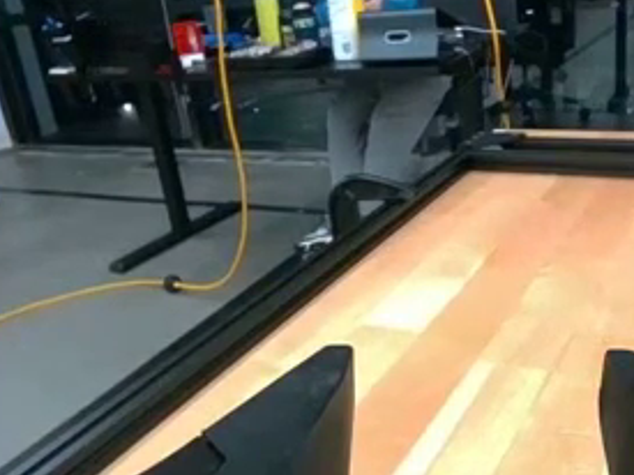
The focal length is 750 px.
is point x=17, y=337 closer than 20 feet to the camera

yep

Could you work out the distance between point x=217, y=19 and point x=443, y=134, in feet?

3 feet

Estimate depth: point x=118, y=291. (Unit: feet)

9 feet

What is the distance between the camera and point x=217, y=19, in feet?

8 feet

For this image, is point x=220, y=296 less than 7 feet away from the camera?

nope

How far does the camera sit from point x=74, y=351, in feet?

8 feet

How far off is point x=443, y=134 from whoever took this picture, in feet?

9 feet

